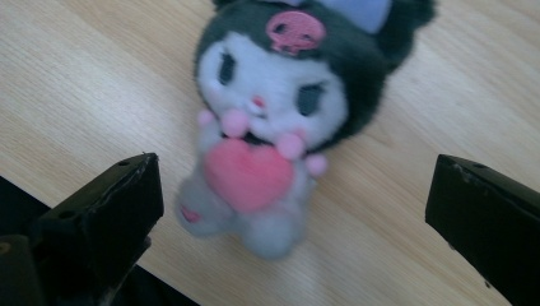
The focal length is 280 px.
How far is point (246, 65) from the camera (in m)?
0.093
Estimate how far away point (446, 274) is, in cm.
15.2
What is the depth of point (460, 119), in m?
0.140
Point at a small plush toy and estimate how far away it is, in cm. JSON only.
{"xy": [297, 60], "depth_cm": 9.0}
